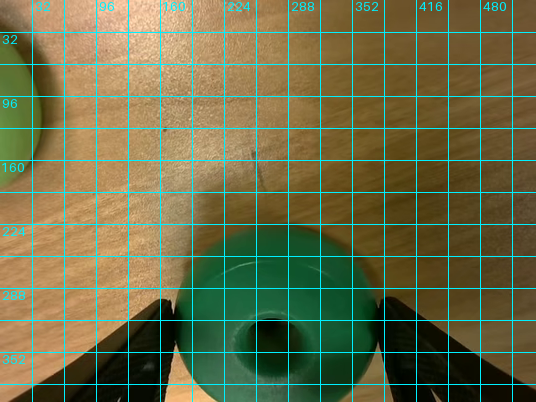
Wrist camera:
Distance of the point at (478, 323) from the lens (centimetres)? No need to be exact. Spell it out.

Ten centimetres.

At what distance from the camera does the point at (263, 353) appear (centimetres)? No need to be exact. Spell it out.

Nine centimetres.

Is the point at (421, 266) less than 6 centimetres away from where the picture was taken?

No.

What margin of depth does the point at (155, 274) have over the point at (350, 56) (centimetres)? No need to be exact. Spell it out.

Two centimetres.

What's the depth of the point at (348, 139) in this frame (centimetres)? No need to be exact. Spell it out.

Nine centimetres.

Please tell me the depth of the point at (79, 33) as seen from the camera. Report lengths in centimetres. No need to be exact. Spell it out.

Nine centimetres.

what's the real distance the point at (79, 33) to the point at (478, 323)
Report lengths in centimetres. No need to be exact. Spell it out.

Fifteen centimetres.

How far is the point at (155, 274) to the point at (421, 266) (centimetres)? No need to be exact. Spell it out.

Eight centimetres.

